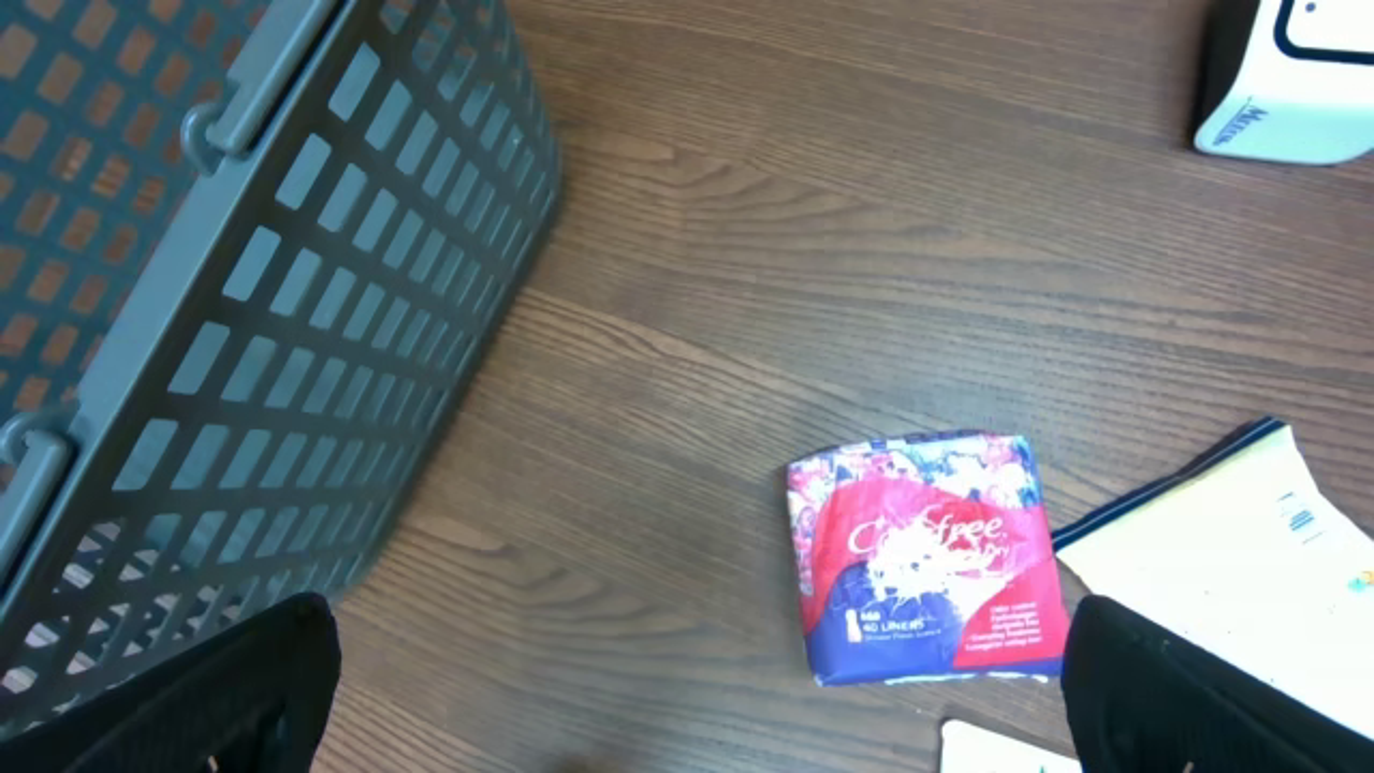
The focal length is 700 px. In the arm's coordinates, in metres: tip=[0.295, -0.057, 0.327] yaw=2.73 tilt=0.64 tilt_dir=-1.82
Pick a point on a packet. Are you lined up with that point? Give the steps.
Packet: at (928, 576)
Going straight down, the gripper lands at: (750, 539)
Offset right in the image ≈ 0.091 m
Offset up in the image ≈ -0.015 m
Image right, in the arm's axes = (cos(yaw), sin(yaw)) = (cos(2.73), sin(2.73)) = (-0.916, 0.400)
Image up, in the arm's axes = (-sin(yaw), cos(yaw)) = (-0.400, -0.916)
Move = offset right · image right + offset up · image up = 0.091 · (-0.916, 0.400) + (-0.015) · (-0.400, -0.916) = (-0.077, 0.050) m
Goal = tip + move = (0.295, -0.057) + (-0.077, 0.050) = (0.218, -0.007) m
Length of the move = √((-0.077)² + 0.050²) = 0.092 m
Lined up (within 0.02 m)? 0.092 ≥ 0.02, so no
